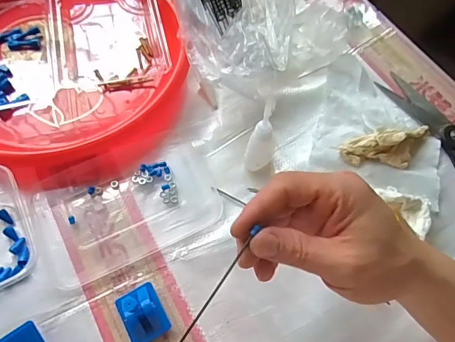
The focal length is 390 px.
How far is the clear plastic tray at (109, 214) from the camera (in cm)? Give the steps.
Edge pixels: (42, 250), (210, 177)
Real size ≈ 18.1 cm
Apparent size = sqrt((210 - 42)^2 + (250 - 177)^2) = 183 px
Depth = focal length * real size / apparent size = 390 * 18.1 / 183 = 38.6 cm
